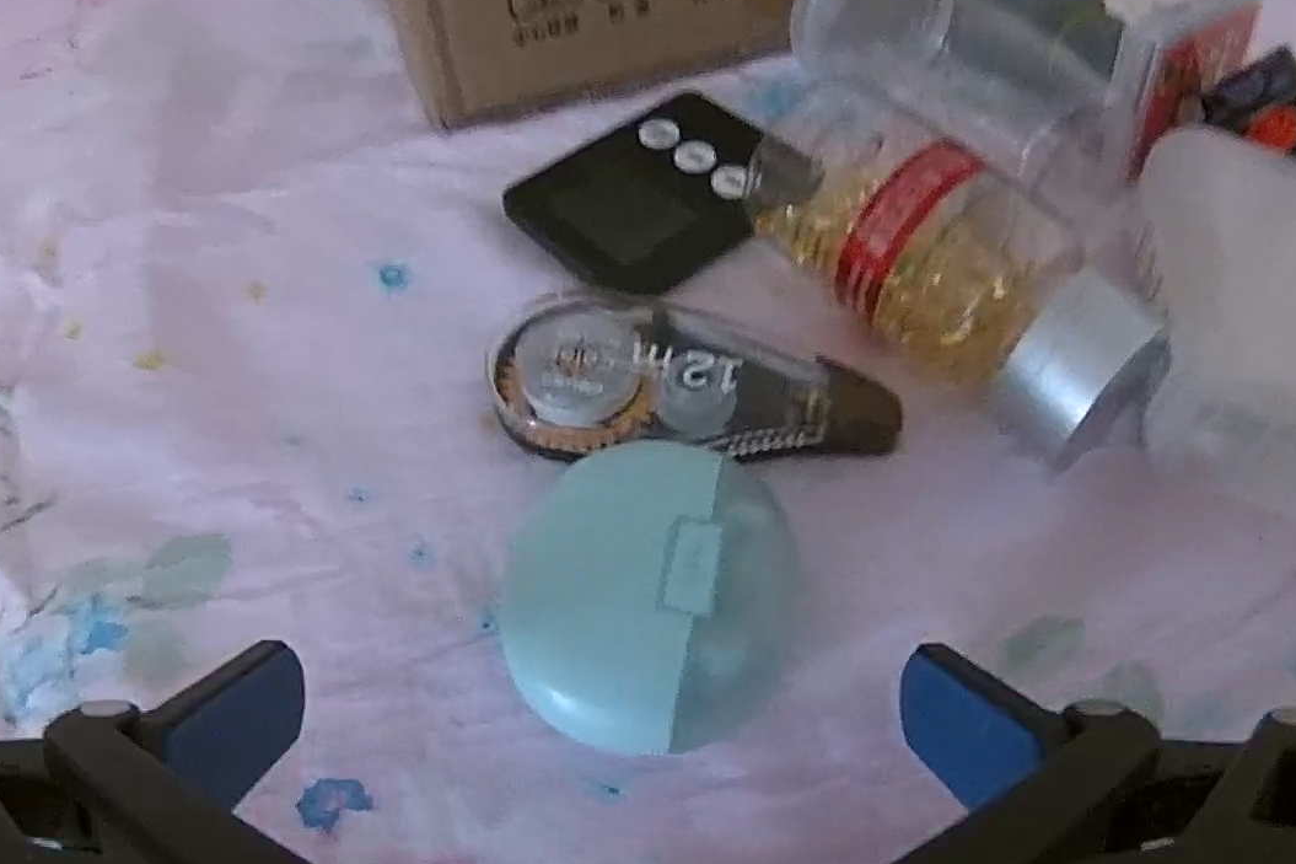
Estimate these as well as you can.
Say someone nudges the grey lid straight away from the middle of the picture. Would it slide right or left?
Right.
If a card slides sideways across the lens and the black timer is still visible after the grey lid is hidden, which side did the card come from, right or left?
Right.
Would the black timer need a longer hook than the grey lid to pull it in to the camera?
Yes.
